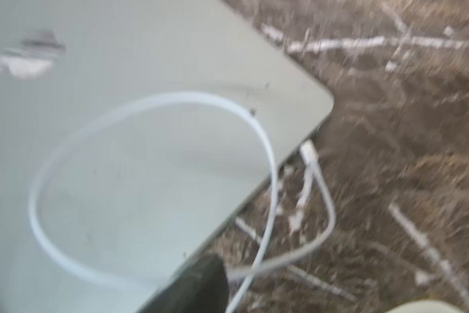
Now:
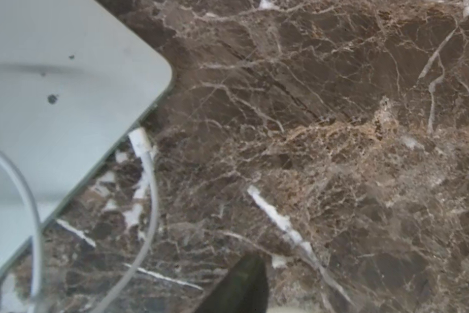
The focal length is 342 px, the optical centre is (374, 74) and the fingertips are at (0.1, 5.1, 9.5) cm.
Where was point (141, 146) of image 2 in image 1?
[310, 155]
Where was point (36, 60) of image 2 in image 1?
[244, 83]
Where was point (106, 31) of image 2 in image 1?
[288, 71]
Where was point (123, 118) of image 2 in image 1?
[300, 131]
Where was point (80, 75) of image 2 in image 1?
[272, 98]
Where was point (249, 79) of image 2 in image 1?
[383, 117]
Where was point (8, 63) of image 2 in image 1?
[225, 86]
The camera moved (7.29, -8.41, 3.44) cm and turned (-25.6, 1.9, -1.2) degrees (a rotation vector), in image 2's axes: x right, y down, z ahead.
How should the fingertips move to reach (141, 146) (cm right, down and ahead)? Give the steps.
In image 1: (310, 155)
Lens distortion: small
Corrected for the turn = (310, 155) rotated by (25.6, -1.9, 1.2) degrees = (298, -2)
Disparity in x = 298 - 141 = 157 px
Pixels from centre = 298 - 374 = -76 px
Depth = (focal length · move right - pixels from centre · move ahead) / disparity = (342 · 7.29 - (-76) · 3.44) / 157 = (2493.18 - (-261.44)) / 157 = 2754.62 / 157 = 17.5 cm
Right of the camera ≈ -12.0 cm
Down from the camera ≈ 3.5 cm
Offset = (right, down, depth) - fingertips = (-12.0, 3.5, 17.5) - (0.1, 5.1, 9.5) = (-12.1, -1.6, 8.0) cm
Would the fingertips close on that exact spot? no
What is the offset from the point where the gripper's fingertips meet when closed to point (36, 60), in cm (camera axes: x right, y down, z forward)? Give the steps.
In image 1: (244, 83)
Lens distortion: small
Corrected for the turn = (244, 83) rotated by (25.6, -1.9, 1.2) degrees = (219, -83)
Disparity in x = 219 - 36 = 183 px
Pixels from centre = 219 - 374 = -155 px
Depth = (focal length · move right - pixels from centre · move ahead) / disparity = (342 · 7.29 - (-155) · 3.44) / 183 = (2493.18 - (-533.2)) / 183 = 3026.38 / 183 = 16.5 cm
Right of the camera = (x - centre x) · depth / focal length = (36 - 374) · 16.5 / 342 = -16.3 cm
Down from the camera = (y - centre y) · depth / focal length = (60 - 74) · 16.5 / 342 = -0.7 cm
Offset = (right, down, depth) - fingertips = (-16.3, -0.7, 16.5) - (0.1, 5.1, 9.5) = (-16.4, -5.8, 7.0) cm
Would the fingertips close on that exact spot? no
